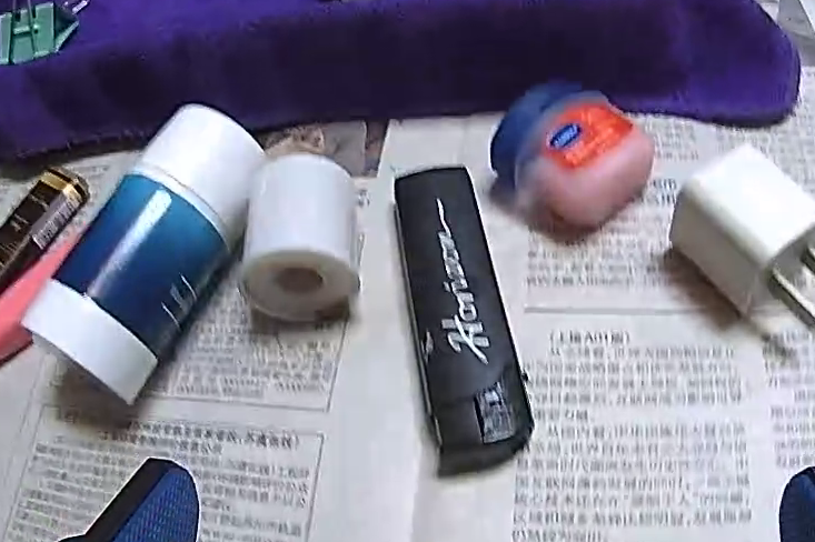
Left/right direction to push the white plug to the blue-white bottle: left.
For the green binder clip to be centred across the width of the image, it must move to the right.
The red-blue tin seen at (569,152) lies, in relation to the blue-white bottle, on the right side of it in the image.
